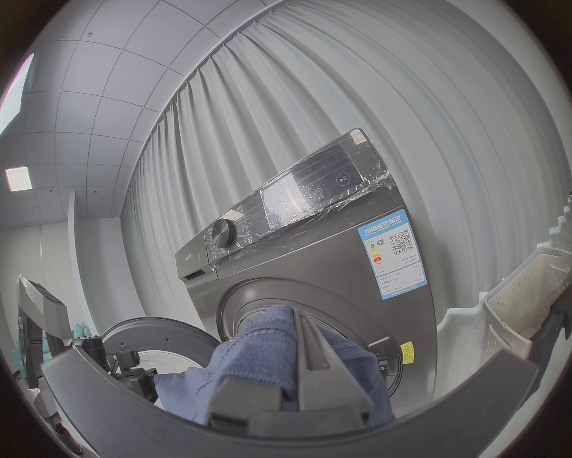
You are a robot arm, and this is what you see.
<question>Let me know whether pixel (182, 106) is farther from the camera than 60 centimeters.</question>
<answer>Yes</answer>
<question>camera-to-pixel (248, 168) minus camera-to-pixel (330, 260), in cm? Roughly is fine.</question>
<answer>68 centimeters.</answer>
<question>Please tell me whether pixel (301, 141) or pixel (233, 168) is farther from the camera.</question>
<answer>Pixel (233, 168), by depth.</answer>
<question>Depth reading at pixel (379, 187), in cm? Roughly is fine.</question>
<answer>17 centimeters.</answer>
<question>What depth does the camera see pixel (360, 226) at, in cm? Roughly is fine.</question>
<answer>Maybe 20 centimeters.</answer>
